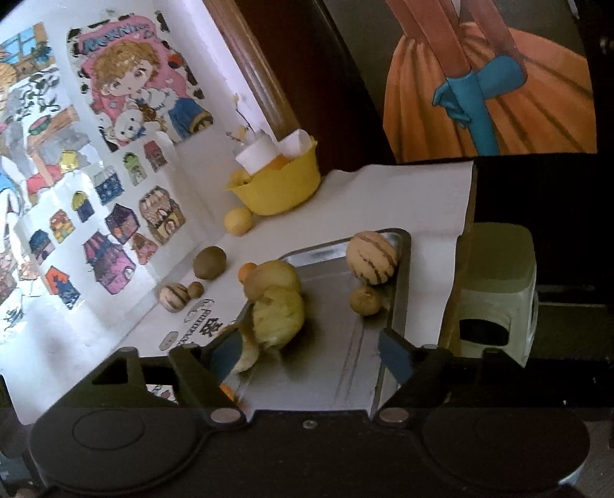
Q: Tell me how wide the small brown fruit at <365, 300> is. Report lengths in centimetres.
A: Approx. 3.1 cm.
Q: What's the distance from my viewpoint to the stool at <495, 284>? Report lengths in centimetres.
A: Approx. 53.8 cm.
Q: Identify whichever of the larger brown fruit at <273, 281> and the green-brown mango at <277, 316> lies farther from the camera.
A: The larger brown fruit.
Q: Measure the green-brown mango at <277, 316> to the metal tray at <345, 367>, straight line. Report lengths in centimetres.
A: Approx. 8.0 cm.
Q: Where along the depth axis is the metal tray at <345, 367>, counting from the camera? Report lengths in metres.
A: Approx. 0.237 m.
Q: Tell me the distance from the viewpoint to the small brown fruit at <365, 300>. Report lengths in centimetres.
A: Approx. 25.8 cm.
